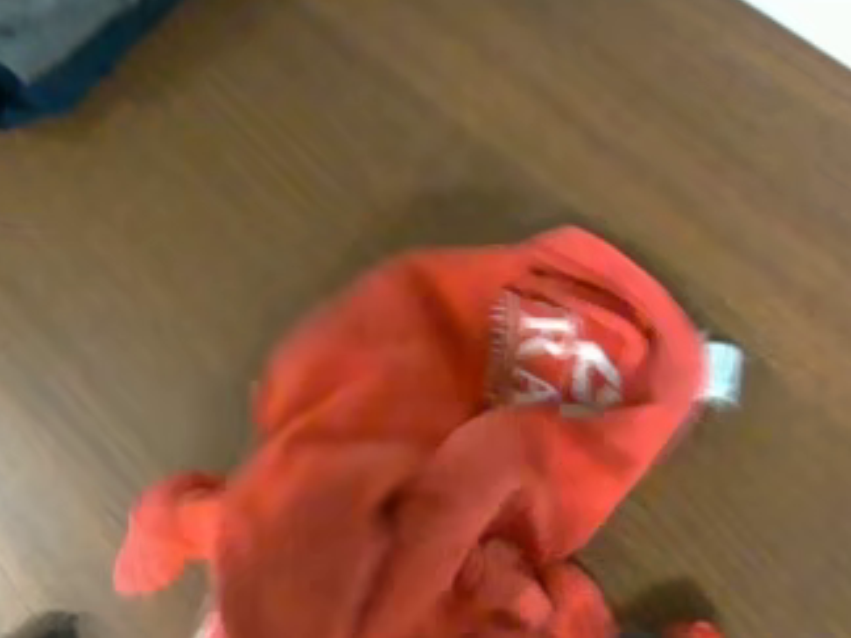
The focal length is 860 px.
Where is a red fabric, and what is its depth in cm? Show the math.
Position in the image: (476, 392)
Edge pixels: (132, 525), (600, 525)
Size in the image = 600 − 132 = 468 px
Actual size ≈ 20.7 cm
Depth = focal length × actual size / size in the image = 860 × 20.7 / 468 = 38.0 cm
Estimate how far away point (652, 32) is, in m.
0.452
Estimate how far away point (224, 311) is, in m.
0.451
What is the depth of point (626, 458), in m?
0.357
